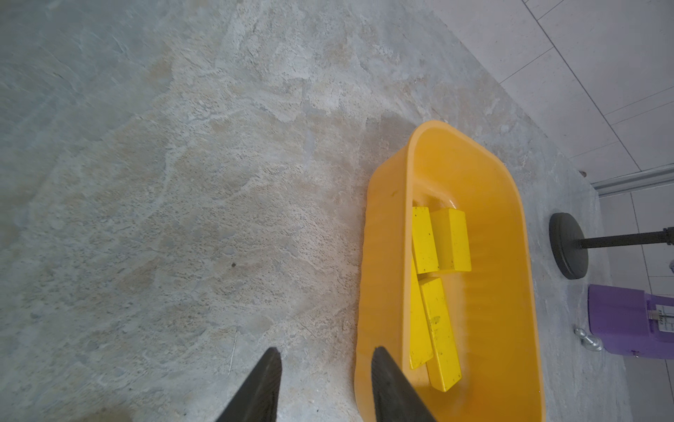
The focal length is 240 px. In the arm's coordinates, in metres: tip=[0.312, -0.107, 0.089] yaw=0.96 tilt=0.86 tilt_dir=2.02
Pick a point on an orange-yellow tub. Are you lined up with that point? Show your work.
Orange-yellow tub: pixel (443, 172)
Going straight down, the gripper lands at: (271, 326)
Offset right in the picture ≈ 0.165 m
Offset up in the picture ≈ 0.131 m
Picture right, in the arm's axes = (cos(yaw), sin(yaw)) = (cos(0.96), sin(0.96)) = (0.574, 0.819)
Picture up, in the arm's axes = (-sin(yaw), cos(yaw)) = (-0.819, 0.574)
Move = offset right × picture right + offset up × picture up = 0.165 × (0.574, 0.819) + 0.131 × (-0.819, 0.574) = (-0.013, 0.210) m
Target = tip + move = (0.312, -0.107) + (-0.013, 0.210) = (0.299, 0.103) m
Distance to move = √((-0.013)² + 0.210²) = 0.210 m
Lined up (within 0.02 m)? 0.210 ≥ 0.02, so no
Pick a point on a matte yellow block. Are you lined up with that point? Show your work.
Matte yellow block: pixel (422, 229)
Going straight down, the gripper lands at: (271, 326)
Offset right in the picture ≈ 0.136 m
Offset up in the picture ≈ 0.073 m
Picture right, in the arm's axes = (cos(yaw), sin(yaw)) = (cos(0.96), sin(0.96)) = (0.574, 0.819)
Picture up, in the arm's axes = (-sin(yaw), cos(yaw)) = (-0.819, 0.574)
Move = offset right × picture right + offset up × picture up = 0.136 × (0.574, 0.819) + 0.073 × (-0.819, 0.574) = (0.018, 0.153) m
Target = tip + move = (0.312, -0.107) + (0.018, 0.153) = (0.330, 0.046) m
Distance to move = √(0.018² + 0.153²) = 0.154 m
Lined up (within 0.02 m)? 0.154 ≥ 0.02, so no
